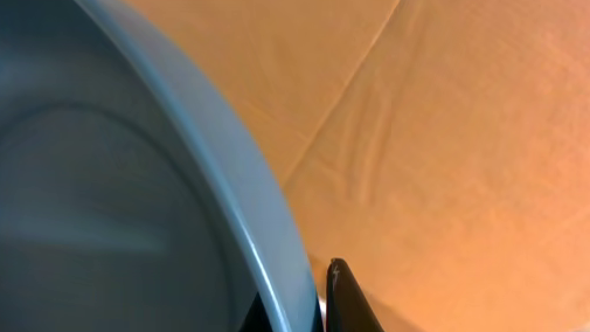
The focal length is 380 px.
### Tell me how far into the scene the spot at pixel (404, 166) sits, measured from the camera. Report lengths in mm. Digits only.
441

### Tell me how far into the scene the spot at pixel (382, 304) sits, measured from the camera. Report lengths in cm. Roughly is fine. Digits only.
59

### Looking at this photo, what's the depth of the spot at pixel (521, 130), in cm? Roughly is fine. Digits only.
36

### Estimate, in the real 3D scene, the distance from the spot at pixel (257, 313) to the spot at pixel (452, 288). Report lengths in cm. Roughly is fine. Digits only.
52

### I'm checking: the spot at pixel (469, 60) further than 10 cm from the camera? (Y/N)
Y

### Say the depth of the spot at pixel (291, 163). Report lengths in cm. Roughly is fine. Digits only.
51

